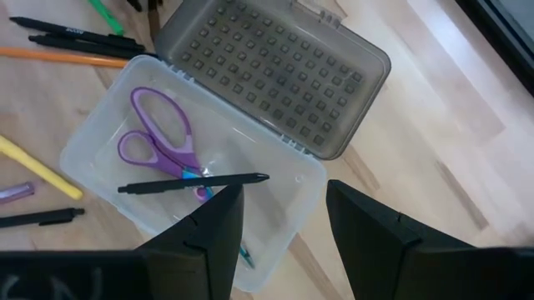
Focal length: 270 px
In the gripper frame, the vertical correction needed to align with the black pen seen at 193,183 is 7.1 centimetres down.
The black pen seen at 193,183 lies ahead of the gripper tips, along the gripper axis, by 14.6 centimetres.
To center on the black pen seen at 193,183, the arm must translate left.
